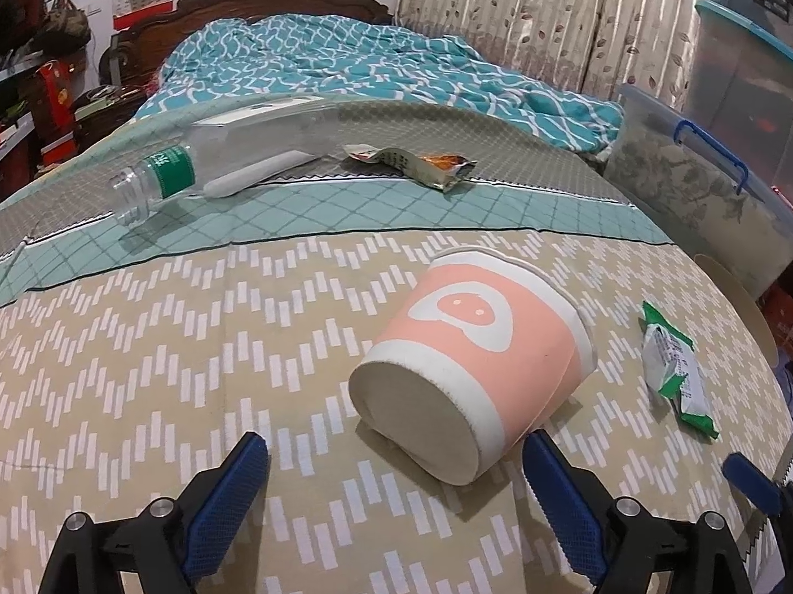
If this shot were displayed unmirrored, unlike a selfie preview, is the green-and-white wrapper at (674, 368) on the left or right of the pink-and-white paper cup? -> right
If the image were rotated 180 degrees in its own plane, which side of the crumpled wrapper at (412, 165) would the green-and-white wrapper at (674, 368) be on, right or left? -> left
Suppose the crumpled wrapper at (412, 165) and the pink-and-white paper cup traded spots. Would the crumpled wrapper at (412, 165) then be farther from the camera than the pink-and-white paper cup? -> no
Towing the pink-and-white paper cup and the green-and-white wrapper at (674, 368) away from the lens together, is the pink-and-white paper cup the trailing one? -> yes
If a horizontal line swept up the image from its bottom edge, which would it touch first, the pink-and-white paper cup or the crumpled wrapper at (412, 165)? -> the pink-and-white paper cup
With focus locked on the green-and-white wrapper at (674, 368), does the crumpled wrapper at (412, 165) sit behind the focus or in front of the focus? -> behind the focus
